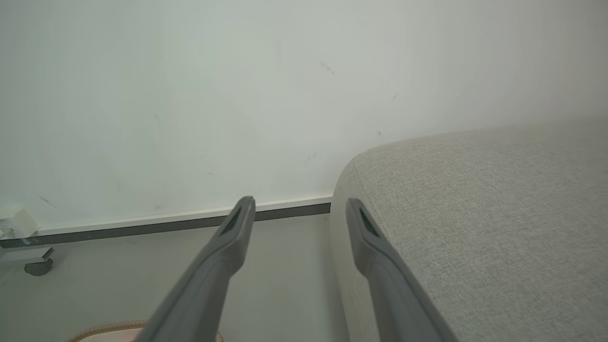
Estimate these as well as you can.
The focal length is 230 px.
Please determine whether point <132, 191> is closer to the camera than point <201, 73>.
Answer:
no
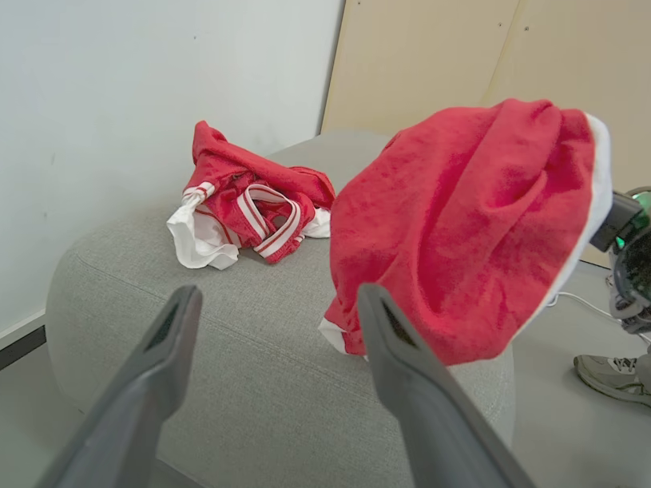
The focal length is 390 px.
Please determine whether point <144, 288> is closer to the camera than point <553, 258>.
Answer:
no
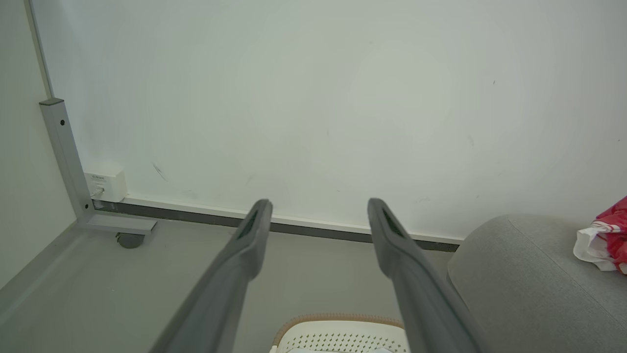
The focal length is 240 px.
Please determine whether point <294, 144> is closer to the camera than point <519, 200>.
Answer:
yes
